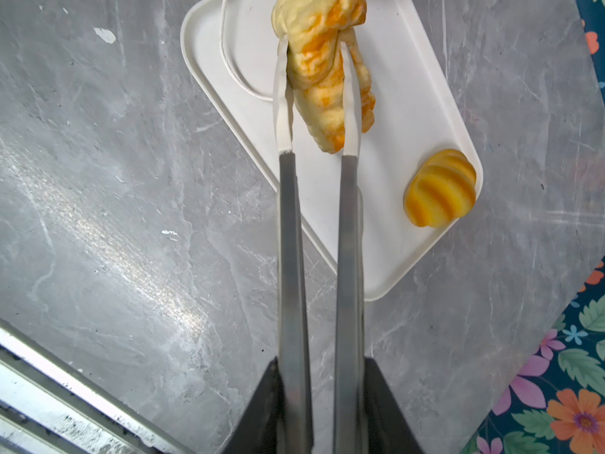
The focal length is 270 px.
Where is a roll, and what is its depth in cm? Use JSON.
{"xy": [439, 188], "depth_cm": 27.6}
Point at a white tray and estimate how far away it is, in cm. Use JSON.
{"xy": [396, 245], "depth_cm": 31.0}
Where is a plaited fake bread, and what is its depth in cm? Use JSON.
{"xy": [322, 73], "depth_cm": 15.9}
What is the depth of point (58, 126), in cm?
19.8
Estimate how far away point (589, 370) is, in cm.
42.6
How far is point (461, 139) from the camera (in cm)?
32.2
